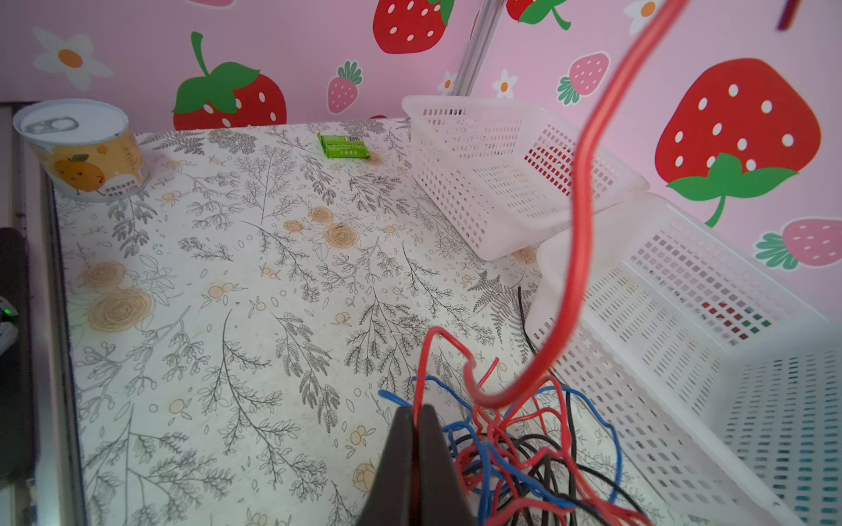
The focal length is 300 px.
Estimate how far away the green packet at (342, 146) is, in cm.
46.4
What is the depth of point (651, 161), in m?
0.52
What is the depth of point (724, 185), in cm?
45.6
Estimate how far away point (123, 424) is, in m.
0.20
